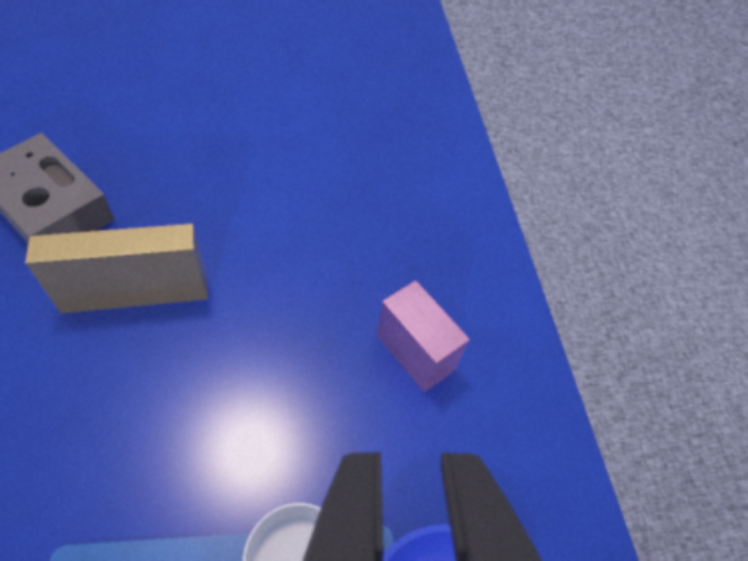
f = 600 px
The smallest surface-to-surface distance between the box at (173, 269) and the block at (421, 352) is 16.1 cm.
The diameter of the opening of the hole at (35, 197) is 2.4 cm.
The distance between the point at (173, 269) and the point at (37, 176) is 18.6 cm.
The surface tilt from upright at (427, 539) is 27 degrees.
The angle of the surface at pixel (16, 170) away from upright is 89 degrees.
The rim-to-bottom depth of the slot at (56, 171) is 1.2 cm.
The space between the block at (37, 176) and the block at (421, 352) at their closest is 28.8 cm.
